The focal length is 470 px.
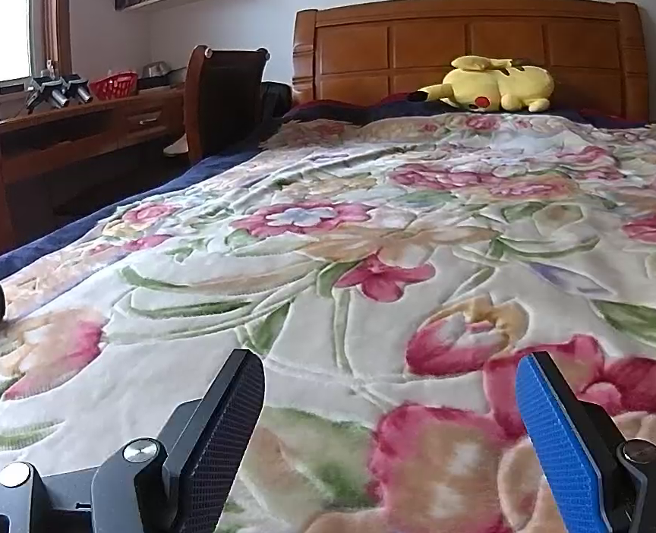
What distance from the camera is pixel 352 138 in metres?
1.393

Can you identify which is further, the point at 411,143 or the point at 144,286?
the point at 411,143

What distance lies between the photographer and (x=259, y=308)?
0.425 meters

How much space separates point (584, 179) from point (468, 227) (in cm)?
35.9

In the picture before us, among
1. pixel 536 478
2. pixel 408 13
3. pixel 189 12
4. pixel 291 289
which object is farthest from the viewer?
pixel 189 12

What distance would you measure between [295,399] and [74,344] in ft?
0.738

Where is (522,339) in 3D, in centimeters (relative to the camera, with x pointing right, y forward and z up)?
(14.4, 32.5, -5.6)

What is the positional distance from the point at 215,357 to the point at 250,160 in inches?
36.72

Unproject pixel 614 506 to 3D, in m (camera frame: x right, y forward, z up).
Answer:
(0.047, 0.062, -0.043)

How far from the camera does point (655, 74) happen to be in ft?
4.528

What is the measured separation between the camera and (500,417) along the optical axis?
9.95 inches

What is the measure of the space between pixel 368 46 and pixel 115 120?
981mm

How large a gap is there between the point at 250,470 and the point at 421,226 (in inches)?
16.47

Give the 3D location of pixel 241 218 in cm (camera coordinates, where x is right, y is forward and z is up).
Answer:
(-13.4, 70.7, 7.2)

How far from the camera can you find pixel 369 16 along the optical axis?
162.7 cm

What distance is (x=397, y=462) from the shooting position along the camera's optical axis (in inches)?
9.18

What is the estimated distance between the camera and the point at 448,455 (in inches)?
9.16

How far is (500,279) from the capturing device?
0.420 m

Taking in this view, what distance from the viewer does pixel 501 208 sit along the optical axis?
2.029 ft

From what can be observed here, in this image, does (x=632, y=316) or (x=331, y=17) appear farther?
(x=331, y=17)

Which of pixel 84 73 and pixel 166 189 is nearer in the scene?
pixel 166 189

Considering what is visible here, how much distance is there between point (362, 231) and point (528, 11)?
1.411 m

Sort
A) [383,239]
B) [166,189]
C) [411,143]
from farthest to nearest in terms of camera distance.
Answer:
1. [411,143]
2. [166,189]
3. [383,239]
